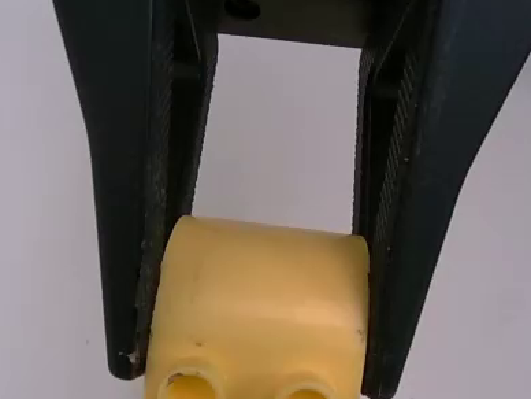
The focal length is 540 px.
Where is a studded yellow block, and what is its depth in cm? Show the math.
Position in the image: (259, 344)
Edges: (147, 370), (359, 397)
Apparent span = √((359 − 147)² + (397 − 370)²) = 214 px
True span ≈ 3.1 cm
Distance from the camera = focal length × true span ÷ apparent span = 540 × 3.1 ÷ 214 = 7.8 cm
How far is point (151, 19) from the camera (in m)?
0.06
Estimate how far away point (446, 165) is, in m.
0.07
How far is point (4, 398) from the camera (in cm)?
24.5
